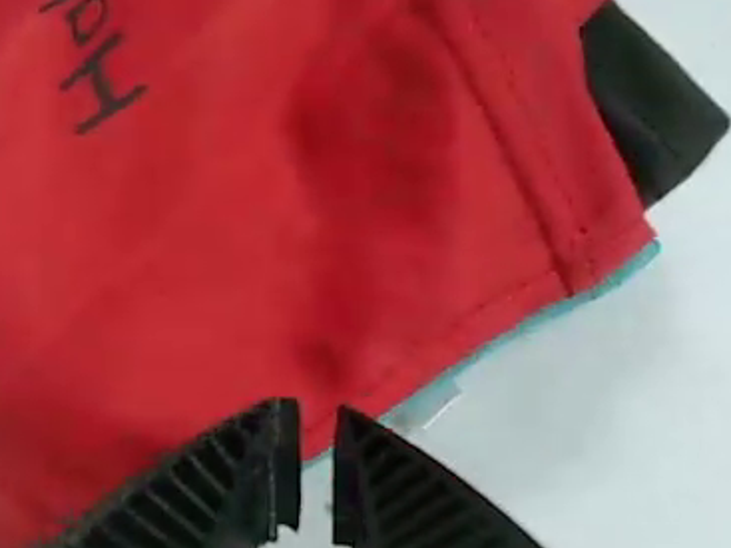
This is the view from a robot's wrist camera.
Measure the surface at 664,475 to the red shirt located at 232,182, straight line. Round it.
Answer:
5 inches
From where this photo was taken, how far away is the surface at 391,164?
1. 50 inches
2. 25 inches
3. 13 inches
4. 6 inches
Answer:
4
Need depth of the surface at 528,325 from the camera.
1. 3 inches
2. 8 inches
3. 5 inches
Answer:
2
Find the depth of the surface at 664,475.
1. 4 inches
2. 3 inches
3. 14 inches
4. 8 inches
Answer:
4
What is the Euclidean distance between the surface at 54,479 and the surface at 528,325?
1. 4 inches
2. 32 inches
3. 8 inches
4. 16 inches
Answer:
1
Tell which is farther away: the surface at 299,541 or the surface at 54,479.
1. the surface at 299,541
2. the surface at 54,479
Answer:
1
